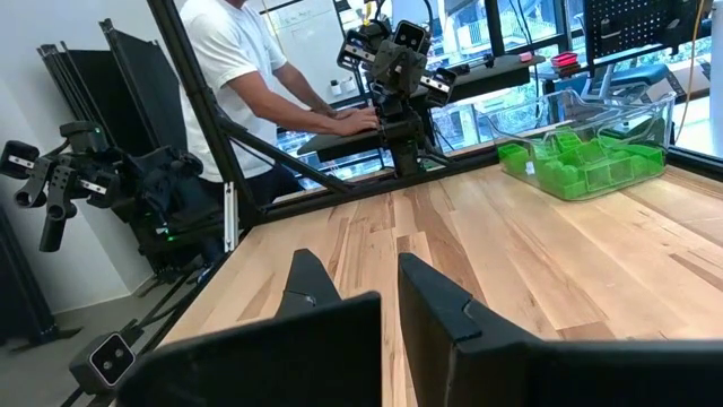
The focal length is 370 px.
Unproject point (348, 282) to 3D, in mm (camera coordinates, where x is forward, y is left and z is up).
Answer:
(476, 26, -100)

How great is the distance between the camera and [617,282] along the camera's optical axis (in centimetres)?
34.0

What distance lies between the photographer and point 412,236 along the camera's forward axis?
54.5cm

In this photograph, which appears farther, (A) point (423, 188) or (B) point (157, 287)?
(B) point (157, 287)

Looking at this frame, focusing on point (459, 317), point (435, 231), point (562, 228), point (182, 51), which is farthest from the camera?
point (182, 51)

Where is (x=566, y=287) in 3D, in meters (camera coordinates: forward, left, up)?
(0.351, -0.190, -0.080)

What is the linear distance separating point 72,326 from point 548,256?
3.226m

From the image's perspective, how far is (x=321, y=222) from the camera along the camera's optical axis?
714 mm

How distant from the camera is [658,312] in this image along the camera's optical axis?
0.966ft

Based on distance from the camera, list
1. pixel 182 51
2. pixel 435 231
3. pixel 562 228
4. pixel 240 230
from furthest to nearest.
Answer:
pixel 240 230
pixel 182 51
pixel 435 231
pixel 562 228

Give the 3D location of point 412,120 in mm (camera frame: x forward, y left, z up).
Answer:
(718, -86, 164)

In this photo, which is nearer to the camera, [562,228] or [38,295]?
[562,228]

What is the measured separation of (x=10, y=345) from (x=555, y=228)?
356.2cm

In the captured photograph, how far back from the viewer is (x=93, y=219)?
2498mm

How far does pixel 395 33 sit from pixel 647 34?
2.131 m

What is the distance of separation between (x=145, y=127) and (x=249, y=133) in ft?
7.710

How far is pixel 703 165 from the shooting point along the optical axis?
474mm

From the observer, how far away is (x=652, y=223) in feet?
1.338

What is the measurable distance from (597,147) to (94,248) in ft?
9.931

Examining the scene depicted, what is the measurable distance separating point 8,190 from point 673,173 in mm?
3240

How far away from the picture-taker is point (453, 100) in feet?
3.521

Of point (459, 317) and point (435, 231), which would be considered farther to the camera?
point (435, 231)

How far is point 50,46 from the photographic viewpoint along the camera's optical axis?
2.308 m
